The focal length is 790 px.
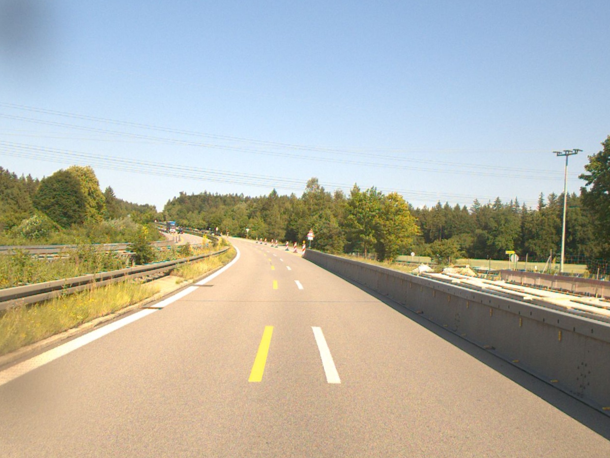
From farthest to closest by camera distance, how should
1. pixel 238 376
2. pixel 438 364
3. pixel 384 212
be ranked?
1. pixel 384 212
2. pixel 438 364
3. pixel 238 376

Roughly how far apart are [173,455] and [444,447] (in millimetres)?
2034

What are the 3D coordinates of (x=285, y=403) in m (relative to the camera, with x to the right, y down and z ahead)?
(-0.18, 1.60, 7.63)

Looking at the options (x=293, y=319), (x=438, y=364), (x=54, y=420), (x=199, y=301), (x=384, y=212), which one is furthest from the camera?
(x=384, y=212)

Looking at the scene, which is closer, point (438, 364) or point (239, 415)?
point (239, 415)

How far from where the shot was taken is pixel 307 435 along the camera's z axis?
20.8 feet

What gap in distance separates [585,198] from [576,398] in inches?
2652

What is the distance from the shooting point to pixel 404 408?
7.38 metres

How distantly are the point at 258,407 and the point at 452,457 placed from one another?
230cm

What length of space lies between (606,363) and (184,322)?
9.27 metres

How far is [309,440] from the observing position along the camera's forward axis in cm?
617

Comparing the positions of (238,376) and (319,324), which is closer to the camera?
(238,376)

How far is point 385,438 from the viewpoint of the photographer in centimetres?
620

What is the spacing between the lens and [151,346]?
11794mm

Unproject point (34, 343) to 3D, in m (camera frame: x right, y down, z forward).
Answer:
(-3.77, 1.52, 11.00)

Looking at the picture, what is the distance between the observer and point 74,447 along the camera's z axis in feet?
19.3

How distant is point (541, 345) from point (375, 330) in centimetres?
486

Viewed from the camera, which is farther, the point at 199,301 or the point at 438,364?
the point at 199,301

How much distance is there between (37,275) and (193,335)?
313 centimetres

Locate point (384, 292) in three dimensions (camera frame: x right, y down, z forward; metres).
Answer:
(2.40, 1.86, 24.15)

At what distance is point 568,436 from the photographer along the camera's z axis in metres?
6.36

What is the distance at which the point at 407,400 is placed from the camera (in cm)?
779

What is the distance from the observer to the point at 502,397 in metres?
7.97
